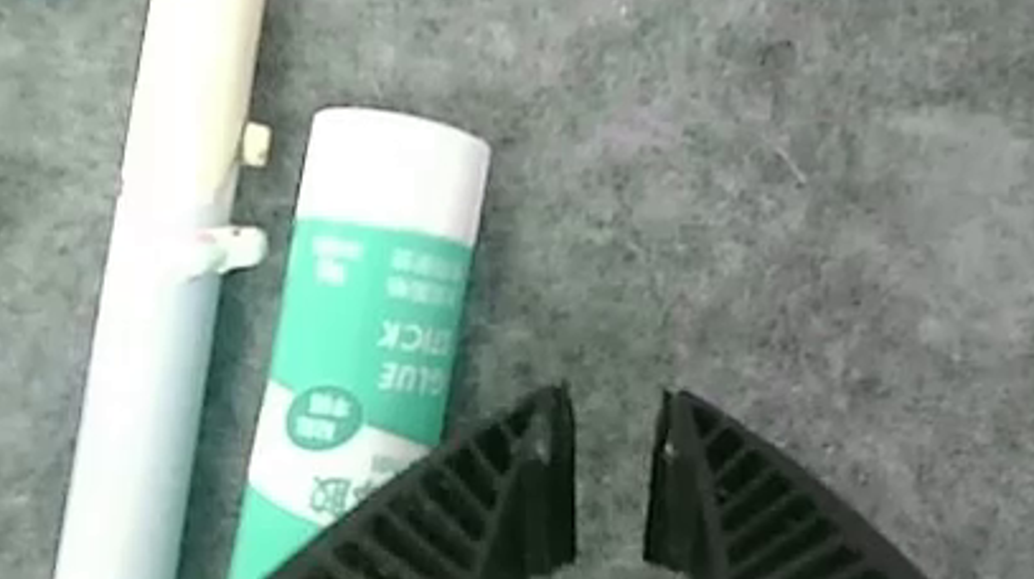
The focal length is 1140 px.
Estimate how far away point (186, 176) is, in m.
0.128
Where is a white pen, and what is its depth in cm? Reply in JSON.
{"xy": [189, 146], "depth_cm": 12.8}
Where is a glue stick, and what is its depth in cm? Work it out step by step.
Position in the image: (367, 326)
Edges: (272, 352), (450, 385)
Apparent size = √((450 - 272)² + (385 - 352)²) = 181 px
True size ≈ 1.9 cm
Depth = focal length × true size / apparent size = 1140 × 1.9 / 181 = 12.0 cm
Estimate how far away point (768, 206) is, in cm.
14.4
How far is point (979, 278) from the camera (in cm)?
14.6
